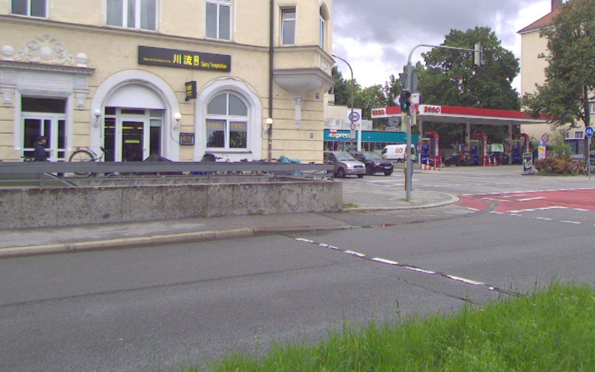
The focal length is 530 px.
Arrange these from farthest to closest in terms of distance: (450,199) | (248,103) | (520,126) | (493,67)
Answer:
(493,67) > (520,126) > (248,103) > (450,199)

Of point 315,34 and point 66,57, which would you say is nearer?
point 66,57

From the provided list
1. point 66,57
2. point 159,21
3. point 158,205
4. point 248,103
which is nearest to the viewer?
point 158,205

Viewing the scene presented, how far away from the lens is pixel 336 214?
1198 centimetres

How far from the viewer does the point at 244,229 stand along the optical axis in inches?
393

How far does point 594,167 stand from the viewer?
33978 millimetres

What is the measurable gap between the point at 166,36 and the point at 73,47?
3157 millimetres

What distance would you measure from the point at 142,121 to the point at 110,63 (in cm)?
228

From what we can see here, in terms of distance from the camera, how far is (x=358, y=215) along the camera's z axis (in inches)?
479

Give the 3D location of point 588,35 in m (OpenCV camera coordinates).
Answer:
(22.12, -10.97, 39.24)

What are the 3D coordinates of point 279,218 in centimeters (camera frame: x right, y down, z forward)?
(-39, 64, 1121)

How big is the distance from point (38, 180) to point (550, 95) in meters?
36.8

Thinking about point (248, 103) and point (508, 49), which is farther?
point (508, 49)

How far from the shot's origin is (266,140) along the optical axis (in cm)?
2124

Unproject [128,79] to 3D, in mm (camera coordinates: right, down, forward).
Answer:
(-5957, -3622, 18496)

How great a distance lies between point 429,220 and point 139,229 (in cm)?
608

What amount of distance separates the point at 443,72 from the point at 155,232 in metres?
69.3

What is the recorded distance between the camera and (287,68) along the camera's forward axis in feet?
68.0

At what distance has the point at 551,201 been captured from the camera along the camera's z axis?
51.3 feet

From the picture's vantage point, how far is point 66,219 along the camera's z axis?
997 centimetres

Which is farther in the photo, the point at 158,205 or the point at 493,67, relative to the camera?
the point at 493,67

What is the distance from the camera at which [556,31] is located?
4018cm

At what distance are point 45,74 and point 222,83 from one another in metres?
6.15
